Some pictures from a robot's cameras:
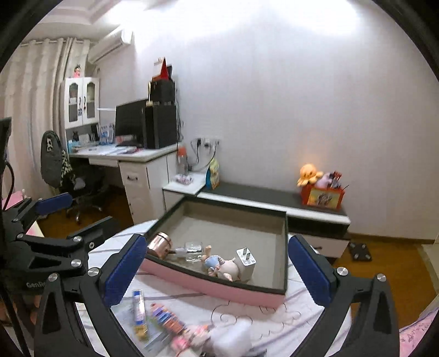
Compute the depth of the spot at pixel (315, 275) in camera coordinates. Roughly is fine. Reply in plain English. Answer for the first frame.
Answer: Looking through the camera, the spot at pixel (315, 275) is about 0.07 m away.
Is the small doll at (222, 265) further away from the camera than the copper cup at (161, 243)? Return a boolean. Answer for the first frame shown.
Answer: false
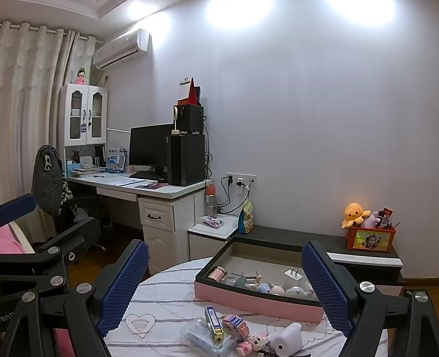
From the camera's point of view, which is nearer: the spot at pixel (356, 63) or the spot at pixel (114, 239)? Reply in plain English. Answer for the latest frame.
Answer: Between the spot at pixel (356, 63) and the spot at pixel (114, 239), the one closer to the camera is the spot at pixel (356, 63).
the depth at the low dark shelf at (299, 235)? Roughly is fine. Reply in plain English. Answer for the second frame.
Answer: In camera coordinates, the low dark shelf at (299, 235) has a depth of 1.44 m.
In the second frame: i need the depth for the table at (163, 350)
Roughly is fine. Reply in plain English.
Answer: The camera is separated from the table at (163, 350) by 0.28 m.
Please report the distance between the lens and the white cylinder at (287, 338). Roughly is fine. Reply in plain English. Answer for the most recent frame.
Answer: The picture puts the white cylinder at (287, 338) at a depth of 0.26 m.
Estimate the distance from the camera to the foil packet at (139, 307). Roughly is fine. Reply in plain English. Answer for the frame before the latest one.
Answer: From where the picture was taken, the foil packet at (139, 307) is about 0.19 m away.
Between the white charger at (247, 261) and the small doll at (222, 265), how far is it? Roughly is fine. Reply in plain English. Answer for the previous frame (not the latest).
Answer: A straight line from the small doll at (222, 265) to the white charger at (247, 261) would be 0.04 m long.
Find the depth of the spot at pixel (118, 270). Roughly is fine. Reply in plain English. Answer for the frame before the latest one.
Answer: The picture puts the spot at pixel (118, 270) at a depth of 0.07 m.
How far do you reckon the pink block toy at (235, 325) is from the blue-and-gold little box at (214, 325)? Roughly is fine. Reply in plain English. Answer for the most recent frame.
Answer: As the crow flies, the pink block toy at (235, 325) to the blue-and-gold little box at (214, 325) is 0.04 m.
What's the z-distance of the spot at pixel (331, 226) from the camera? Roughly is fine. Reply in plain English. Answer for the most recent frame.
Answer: The distance from the camera to the spot at pixel (331, 226) is 1.41 m.
